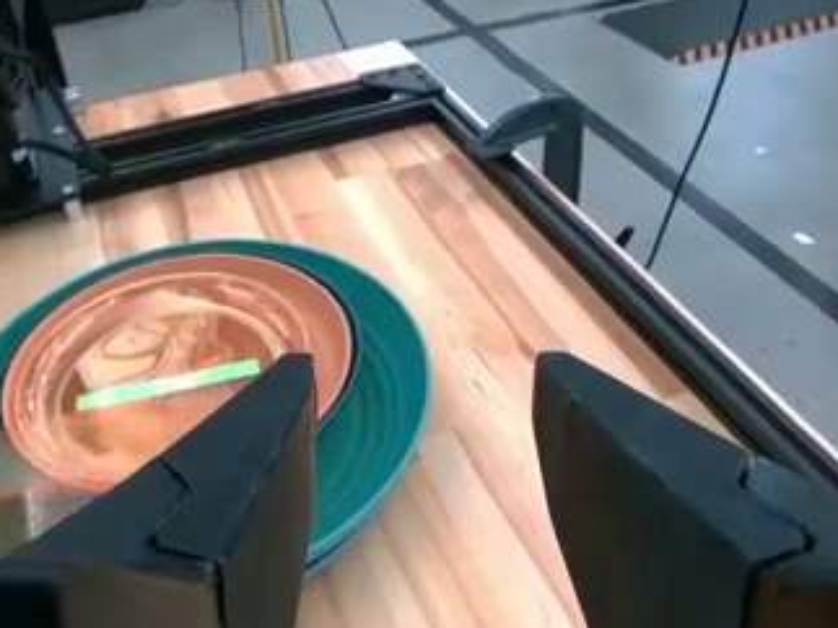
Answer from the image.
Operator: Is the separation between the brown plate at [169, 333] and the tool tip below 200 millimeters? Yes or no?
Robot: No
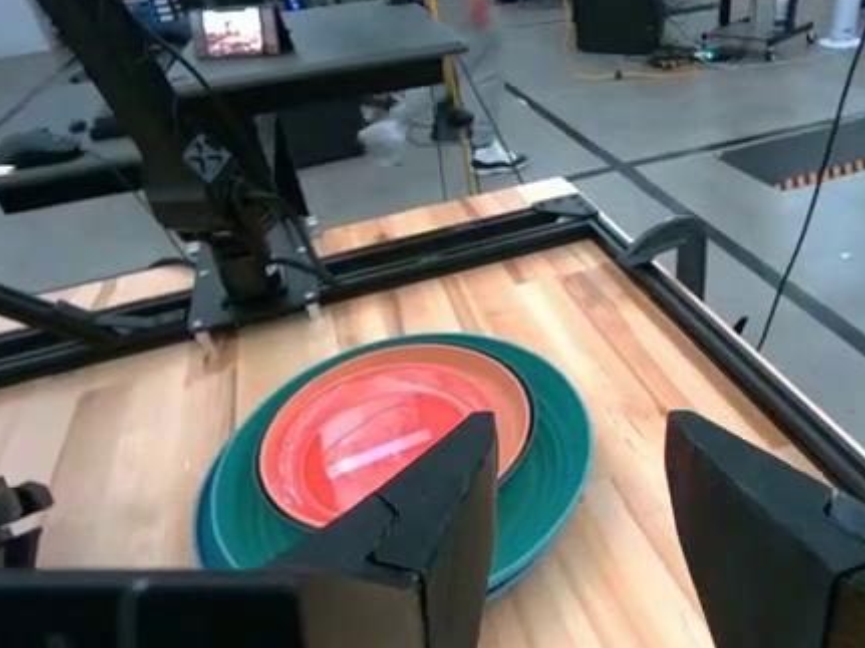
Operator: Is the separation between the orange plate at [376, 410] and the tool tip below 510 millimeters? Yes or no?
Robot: Yes
